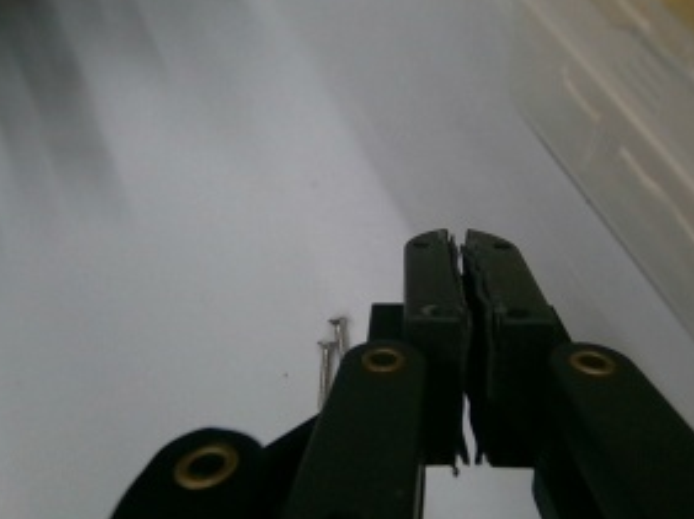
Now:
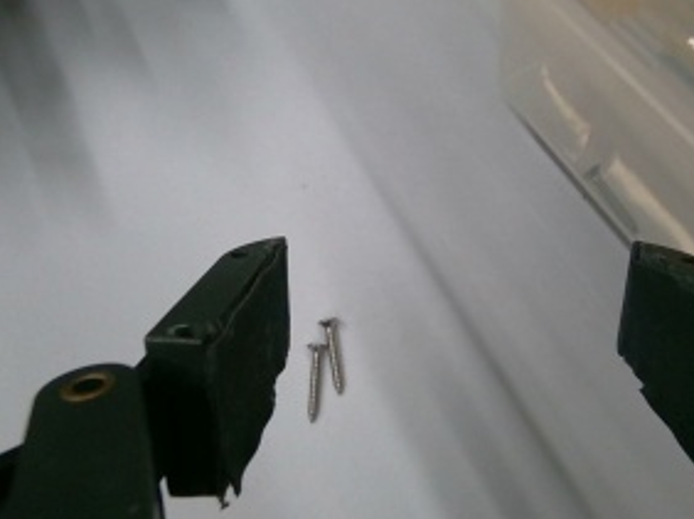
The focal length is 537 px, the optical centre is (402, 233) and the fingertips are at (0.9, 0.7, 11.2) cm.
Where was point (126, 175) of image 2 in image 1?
[142, 169]
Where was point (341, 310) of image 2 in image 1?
[349, 309]
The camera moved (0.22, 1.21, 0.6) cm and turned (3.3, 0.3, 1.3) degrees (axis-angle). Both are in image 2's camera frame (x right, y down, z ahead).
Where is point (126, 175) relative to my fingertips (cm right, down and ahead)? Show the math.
In image 1: (142, 169)
Lens distortion: small
With the camera's turn undone = (142, 169) rotated by (-3.3, -0.3, -1.3) degrees = (139, 206)
Disparity in y = 206 - 175 = 31 px
Pixels from centre = 206 - 233 = -27 px
Depth = (focal length * move down - pixels from centre * move ahead) / disparity = (537 * 1.21 - (-27) * 0.6) / 31 = (649.77 - (-16.2)) / 31 = 665.97 / 31 = 21.5 cm
Right of the camera = (x - centre x) * depth / focal length = (126 - 402) * 21.5 / 537 = -11.1 cm
Down from the camera = (y - centre y) * depth / focal length = (175 - 233) * 21.5 / 537 = -2.3 cm
From the fingertips = (right, down, depth) - fingertips = (-11.1, -2.3, 21.5) - (0.9, 0.7, 11.2) = (-12.0, -3.0, 10.3) cm
Between the fingers? no
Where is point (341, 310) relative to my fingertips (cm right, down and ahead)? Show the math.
In image 1: (349, 309)
Lens distortion: small
With the camera's turn undone = (349, 309) rotated by (-3.3, -0.3, -1.3) degrees = (348, 342)
Disparity in y = 342 - 310 = 32 px
Pixels from centre = 342 - 233 = 109 px
Depth = (focal length * move down - pixels from centre * move ahead) / disparity = (537 * 1.21 - 109 * 0.6) / 32 = (649.77 - 65.4) / 32 = 584.37 / 32 = 18.3 cm
Right of the camera = (x - centre x) * depth / focal length = (341 - 402) * 18.3 / 537 = -2.1 cm
Down from the camera = (y - centre y) * depth / focal length = (310 - 233) * 18.3 / 537 = 2.6 cm
From the fingertips = (right, down, depth) - fingertips = (-2.1, 2.6, 18.3) - (0.9, 0.7, 11.2) = (-3.0, 1.9, 7.1) cm
Between the fingers? no
